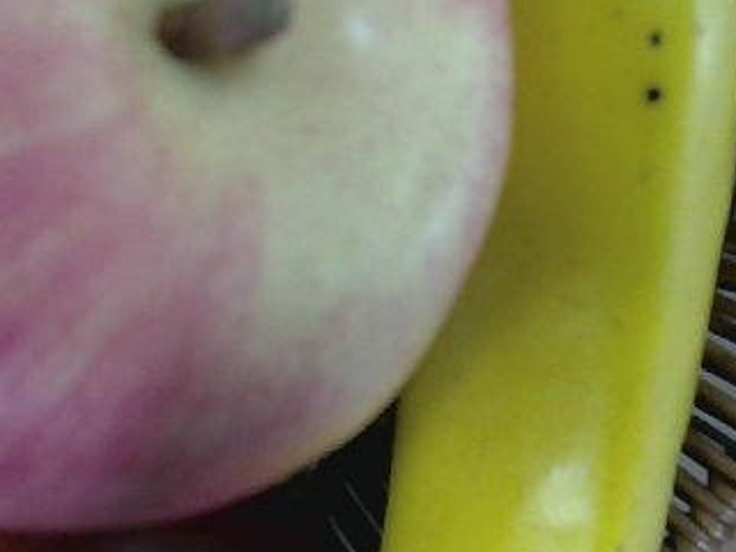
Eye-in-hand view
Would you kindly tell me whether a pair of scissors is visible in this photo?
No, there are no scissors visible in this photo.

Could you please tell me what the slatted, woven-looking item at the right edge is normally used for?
Probably holding things, like a basket

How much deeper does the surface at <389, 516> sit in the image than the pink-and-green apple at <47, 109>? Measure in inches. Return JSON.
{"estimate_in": 2.3}

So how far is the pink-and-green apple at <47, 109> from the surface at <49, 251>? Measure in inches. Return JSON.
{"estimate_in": 0.4}

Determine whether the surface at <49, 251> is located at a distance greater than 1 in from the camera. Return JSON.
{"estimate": true}

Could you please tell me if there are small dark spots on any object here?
Yes, two clear dark dots

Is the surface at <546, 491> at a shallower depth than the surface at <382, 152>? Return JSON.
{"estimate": false}

